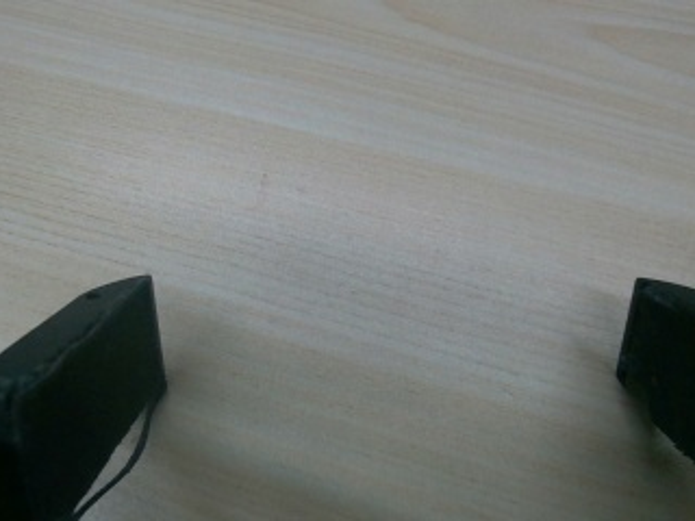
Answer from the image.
Estimate how far from the lens the point at (546, 103) is.
~5.2 in
which one closer to camera, the point at (504, 472) or the point at (122, 116)?
The point at (504, 472)
Give the 3D distance separating the point at (546, 103) and the point at (389, 374).
~3.5 in
Please compute the straight-line distance between the point at (528, 181) and the point at (504, 472).
~2.7 in
What depth would a depth sensor at the camera report for the point at (528, 181)?
~4.7 in
the depth at the point at (389, 374)?
~3.8 in
distance camera the point at (383, 305)
~4.1 in
